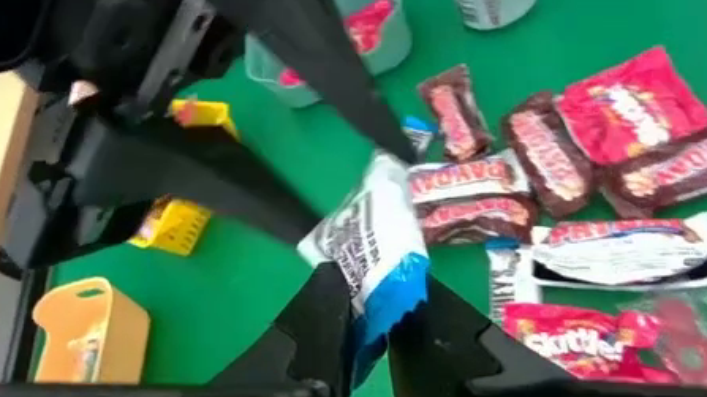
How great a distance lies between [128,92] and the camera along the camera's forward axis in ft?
0.52

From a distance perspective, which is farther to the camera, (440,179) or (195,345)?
(195,345)

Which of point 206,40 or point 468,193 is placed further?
point 468,193

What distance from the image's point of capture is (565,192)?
333 millimetres

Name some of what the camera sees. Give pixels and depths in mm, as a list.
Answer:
- blue-white candy (370, 250): 98 mm

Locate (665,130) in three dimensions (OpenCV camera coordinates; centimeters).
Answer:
(19.0, -4.2, 33.4)

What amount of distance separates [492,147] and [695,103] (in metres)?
0.12

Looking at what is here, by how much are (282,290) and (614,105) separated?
0.27 metres

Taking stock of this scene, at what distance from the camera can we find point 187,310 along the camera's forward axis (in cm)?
44.3

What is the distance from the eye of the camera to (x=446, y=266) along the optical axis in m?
0.36

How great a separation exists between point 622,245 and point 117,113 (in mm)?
269

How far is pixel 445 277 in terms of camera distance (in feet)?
1.16

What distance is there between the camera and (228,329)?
413 millimetres

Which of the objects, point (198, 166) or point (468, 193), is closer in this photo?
point (198, 166)

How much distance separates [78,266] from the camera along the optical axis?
54.4cm

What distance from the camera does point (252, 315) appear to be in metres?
0.41

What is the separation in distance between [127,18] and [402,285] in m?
0.11

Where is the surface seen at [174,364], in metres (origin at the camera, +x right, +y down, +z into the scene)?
(-0.152, 0.141, 0.419)
